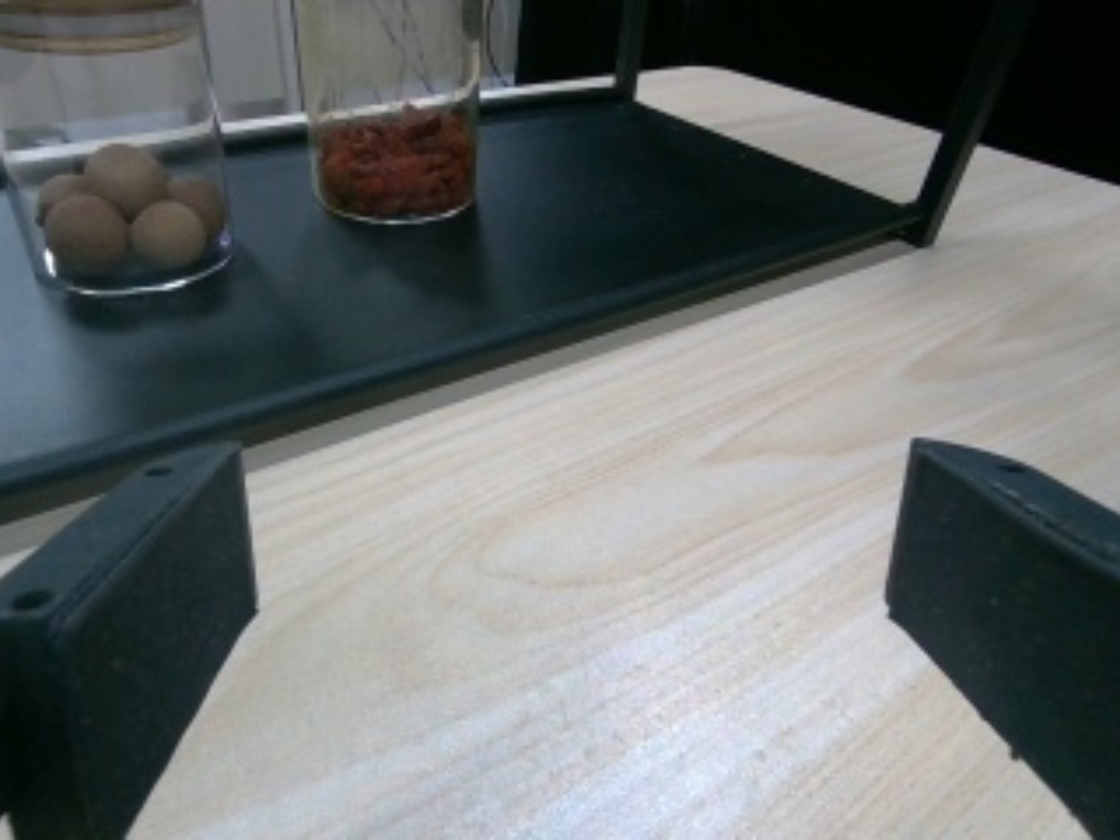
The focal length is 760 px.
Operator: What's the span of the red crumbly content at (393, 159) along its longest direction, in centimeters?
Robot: About 5.8 centimeters.
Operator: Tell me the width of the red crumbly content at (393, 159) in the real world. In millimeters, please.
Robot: Just about 35 millimeters.
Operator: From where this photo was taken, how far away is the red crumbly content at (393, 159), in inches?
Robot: About 10.8 inches.
